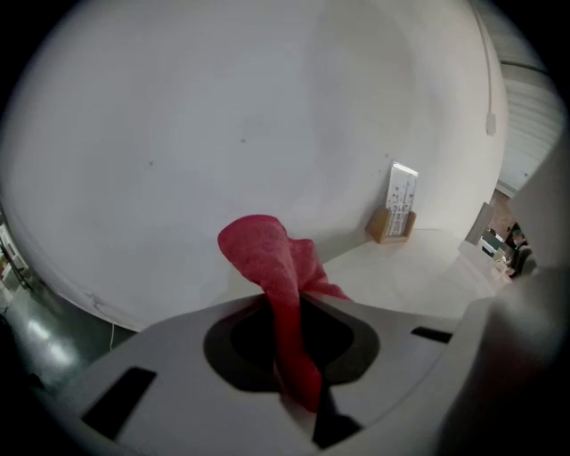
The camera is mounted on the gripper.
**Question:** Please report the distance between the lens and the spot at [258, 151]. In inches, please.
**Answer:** ~5.2 inches

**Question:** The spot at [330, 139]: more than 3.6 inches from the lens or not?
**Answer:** Yes

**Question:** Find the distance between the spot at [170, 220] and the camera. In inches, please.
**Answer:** ~5.9 inches

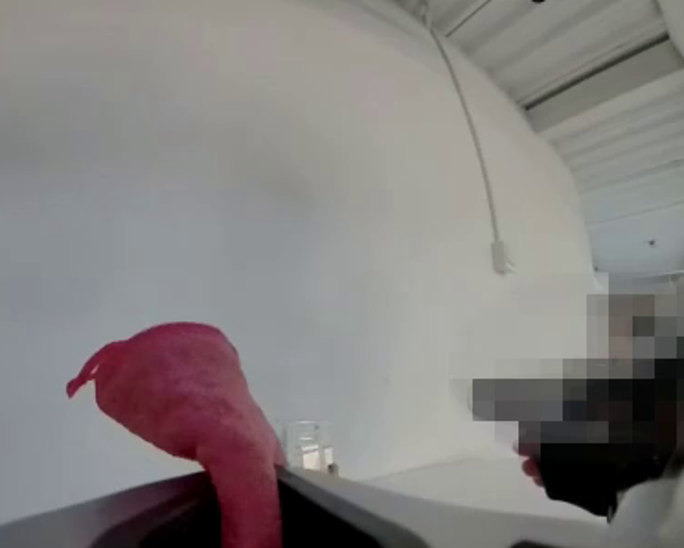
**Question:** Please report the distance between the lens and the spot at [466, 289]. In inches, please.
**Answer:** ~30.4 inches

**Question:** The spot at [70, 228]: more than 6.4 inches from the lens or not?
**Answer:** Yes

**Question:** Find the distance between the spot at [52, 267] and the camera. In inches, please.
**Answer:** ~9.7 inches

